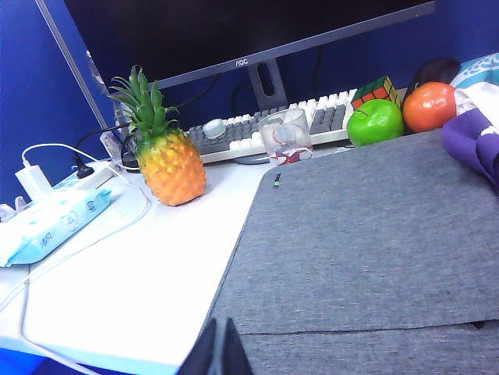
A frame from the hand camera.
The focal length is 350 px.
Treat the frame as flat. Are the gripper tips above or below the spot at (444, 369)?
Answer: Above.
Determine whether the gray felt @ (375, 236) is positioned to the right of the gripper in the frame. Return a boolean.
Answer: True
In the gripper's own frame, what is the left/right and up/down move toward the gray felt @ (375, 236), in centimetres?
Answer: Right: 12.5 centimetres and down: 14.5 centimetres.
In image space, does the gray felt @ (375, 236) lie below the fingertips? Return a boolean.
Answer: False.
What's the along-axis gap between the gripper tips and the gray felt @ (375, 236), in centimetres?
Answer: 21.5 centimetres.
